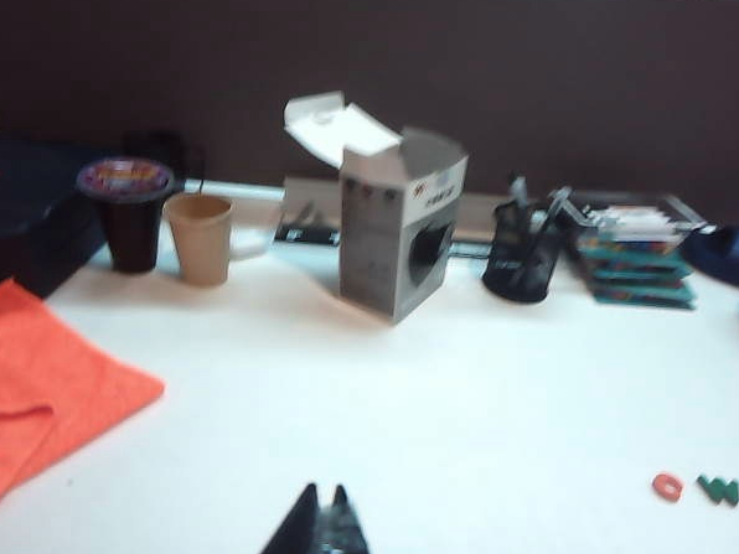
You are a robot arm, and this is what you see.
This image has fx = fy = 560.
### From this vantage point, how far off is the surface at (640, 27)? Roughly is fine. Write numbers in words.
Seventy-two centimetres

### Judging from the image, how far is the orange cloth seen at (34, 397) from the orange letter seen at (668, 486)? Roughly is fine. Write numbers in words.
Fifty-three centimetres

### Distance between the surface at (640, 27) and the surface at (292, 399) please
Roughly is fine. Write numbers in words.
Sixty-three centimetres

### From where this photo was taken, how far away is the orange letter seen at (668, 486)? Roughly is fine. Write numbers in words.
Forty-six centimetres

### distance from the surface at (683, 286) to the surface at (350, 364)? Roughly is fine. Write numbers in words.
Forty-five centimetres

